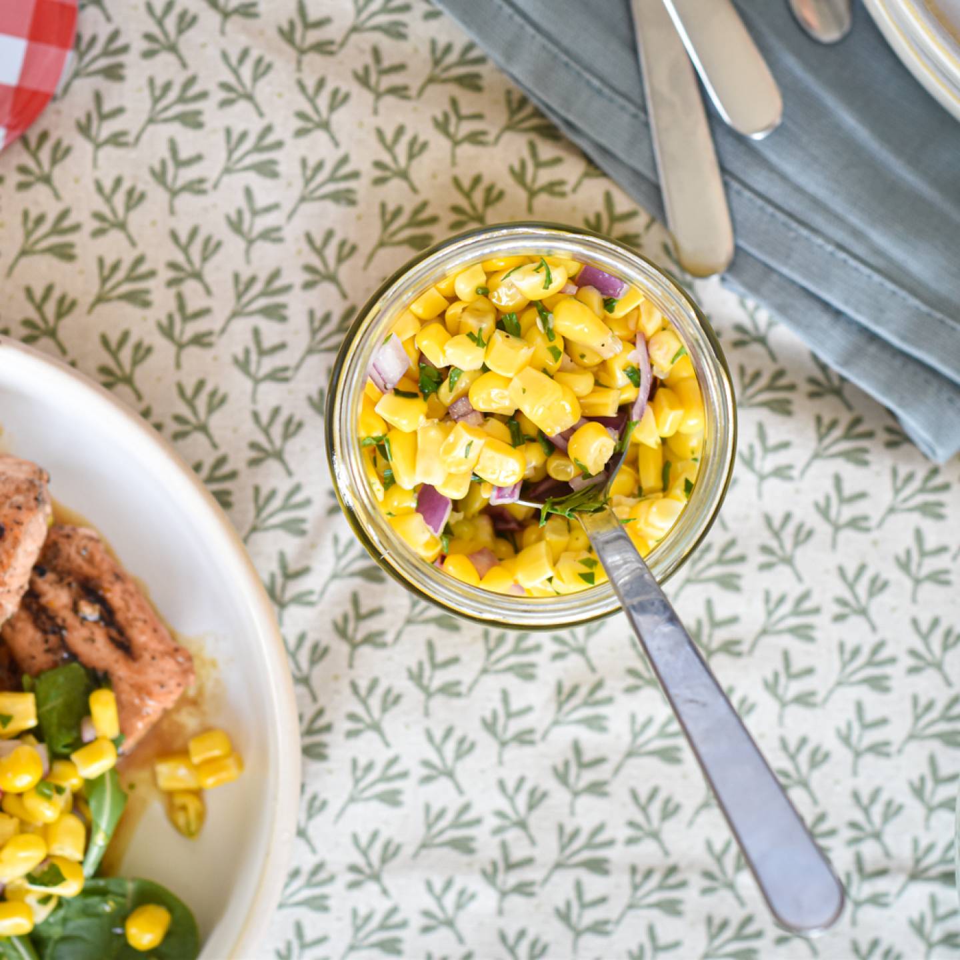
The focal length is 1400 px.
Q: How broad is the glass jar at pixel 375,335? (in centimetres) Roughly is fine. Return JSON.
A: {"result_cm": 9}
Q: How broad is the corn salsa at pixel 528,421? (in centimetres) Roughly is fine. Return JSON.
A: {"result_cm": 8}
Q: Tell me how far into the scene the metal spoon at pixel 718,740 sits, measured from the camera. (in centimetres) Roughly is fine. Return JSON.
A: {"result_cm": 26}
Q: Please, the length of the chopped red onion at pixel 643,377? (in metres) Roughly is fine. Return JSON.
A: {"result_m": 0.02}
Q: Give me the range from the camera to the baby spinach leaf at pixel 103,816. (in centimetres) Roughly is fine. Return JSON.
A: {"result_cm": 34}
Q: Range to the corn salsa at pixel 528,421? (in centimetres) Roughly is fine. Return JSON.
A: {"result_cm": 32}
